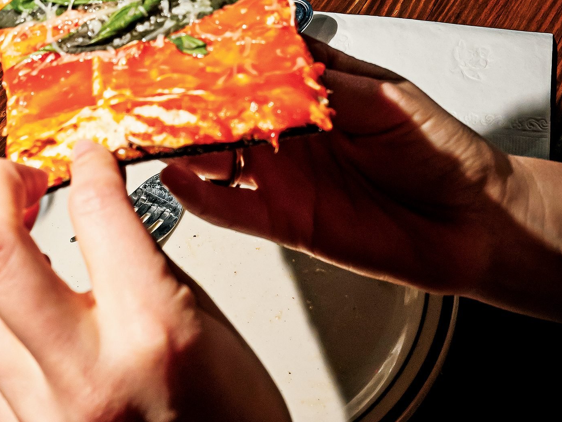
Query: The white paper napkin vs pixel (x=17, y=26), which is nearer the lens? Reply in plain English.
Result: Pixel (x=17, y=26).
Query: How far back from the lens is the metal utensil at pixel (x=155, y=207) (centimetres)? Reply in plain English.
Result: About 60.0 cm from the camera.
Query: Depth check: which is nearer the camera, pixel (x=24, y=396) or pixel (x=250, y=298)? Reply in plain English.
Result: Closer: pixel (x=24, y=396)
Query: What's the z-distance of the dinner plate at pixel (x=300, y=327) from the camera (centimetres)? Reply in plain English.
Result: That's 56.0 cm.
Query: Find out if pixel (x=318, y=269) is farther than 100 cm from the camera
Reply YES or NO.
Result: NO
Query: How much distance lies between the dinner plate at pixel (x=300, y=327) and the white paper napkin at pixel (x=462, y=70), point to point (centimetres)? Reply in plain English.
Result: Roughly 17.4 cm.
